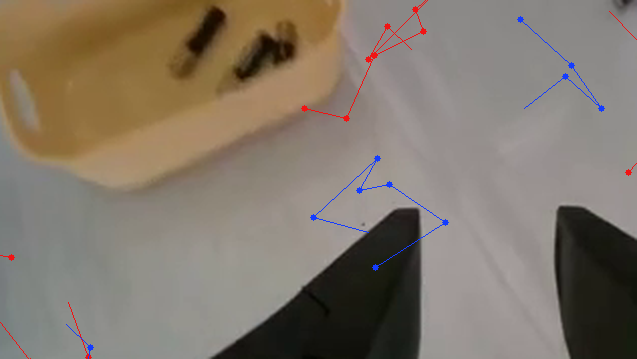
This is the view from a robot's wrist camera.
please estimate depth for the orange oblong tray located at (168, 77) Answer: 14.3 inches.
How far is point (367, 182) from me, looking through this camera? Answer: 12.8 inches.
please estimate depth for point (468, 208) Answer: 12.3 inches.
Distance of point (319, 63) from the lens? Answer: 11.7 inches.
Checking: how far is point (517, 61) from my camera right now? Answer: 13.3 inches.
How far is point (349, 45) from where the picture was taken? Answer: 14.0 inches.
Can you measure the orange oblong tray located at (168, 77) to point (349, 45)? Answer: 3.8 inches.
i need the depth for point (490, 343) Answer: 11.3 inches.
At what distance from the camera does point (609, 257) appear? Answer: 3.1 inches.
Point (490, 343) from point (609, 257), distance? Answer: 8.7 inches.
